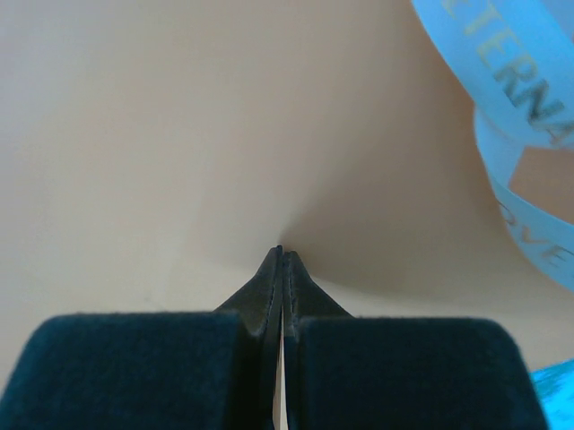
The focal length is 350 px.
sensor-to-large bright orange paper sheet located at (134, 133) distance: 15 cm
the spot at pixel (59, 393)-the spot at pixel (353, 314) closer to camera: the spot at pixel (59, 393)
real distance the spot at pixel (155, 124) to the spot at pixel (358, 179): 9 cm
point-to-point distance the spot at pixel (166, 36)–the large bright orange paper sheet located at (134, 133): 4 cm
camera-to-spot at pixel (155, 124) distance: 15 cm
the spot at pixel (358, 179) camera depth: 13 cm
depth at the spot at pixel (166, 36): 14 cm
